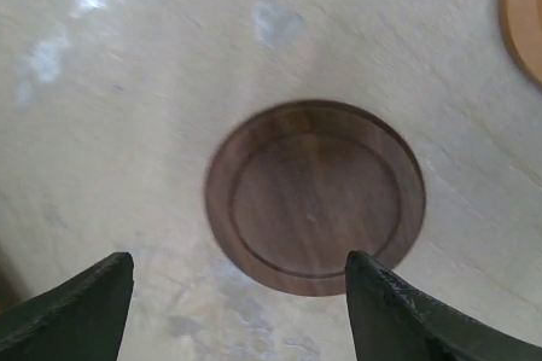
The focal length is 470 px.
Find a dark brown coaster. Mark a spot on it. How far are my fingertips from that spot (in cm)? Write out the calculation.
Where the fingertips would meet: pixel (238, 263), depth ≈ 14.8 cm
Dark brown coaster: pixel (313, 182), depth ≈ 19.0 cm
Ahead = object depth - fingertip depth = 19.0 - 14.8 = 4.2 cm
Right of the fingertips ≈ 2.8 cm
Down from the fingertips ≈ -2.5 cm
Total distance = √(ahead² + right² + down²) = √(4.2² + 2.8² + (-2.5)²) = 5.6 cm
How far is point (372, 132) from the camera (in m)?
0.18
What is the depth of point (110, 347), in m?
0.12
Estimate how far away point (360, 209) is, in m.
0.19
